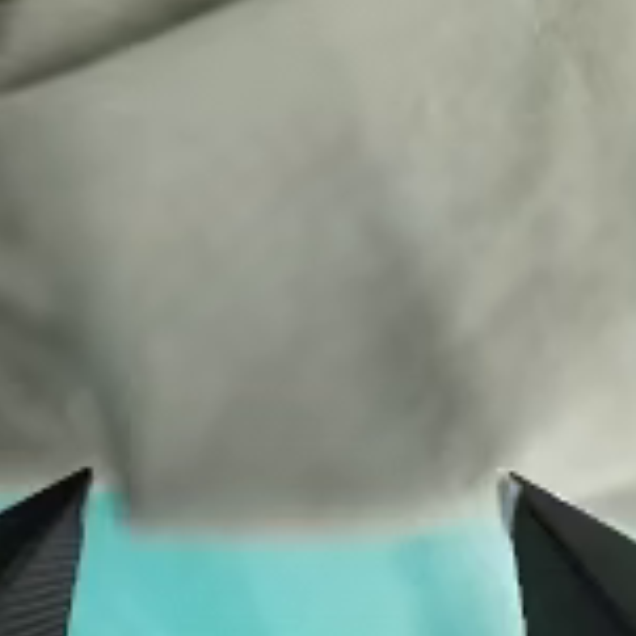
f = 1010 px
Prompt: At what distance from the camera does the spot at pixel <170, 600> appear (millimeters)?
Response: Its depth is about 266 millimeters.

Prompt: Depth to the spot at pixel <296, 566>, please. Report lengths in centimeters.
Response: About 28.9 centimeters from the camera.

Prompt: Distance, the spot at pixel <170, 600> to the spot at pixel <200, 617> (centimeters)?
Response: About 1.2 centimeters.

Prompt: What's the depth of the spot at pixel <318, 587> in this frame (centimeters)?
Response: 29.6 centimeters, roughly.

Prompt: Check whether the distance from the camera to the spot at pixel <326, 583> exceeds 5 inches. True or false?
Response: true

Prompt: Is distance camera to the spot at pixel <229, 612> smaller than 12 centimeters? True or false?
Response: false

